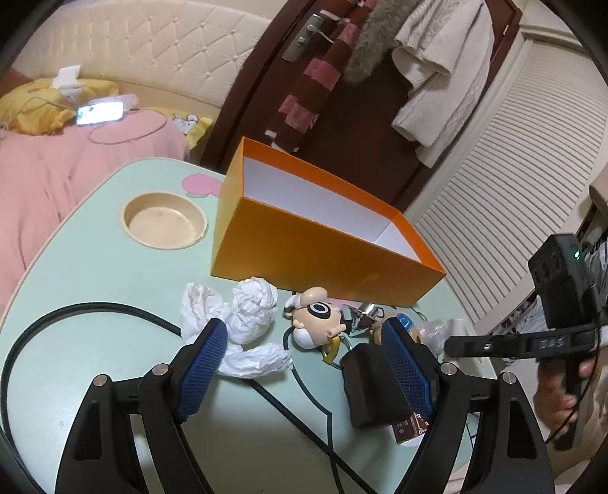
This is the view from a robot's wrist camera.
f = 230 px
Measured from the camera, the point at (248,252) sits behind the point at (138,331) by 5.0 cm.
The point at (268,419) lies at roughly 10.1 cm from the camera.
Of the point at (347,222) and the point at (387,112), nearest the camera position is the point at (347,222).
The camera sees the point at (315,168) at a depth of 24.7 cm.
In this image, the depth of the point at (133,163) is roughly 19.2 cm.
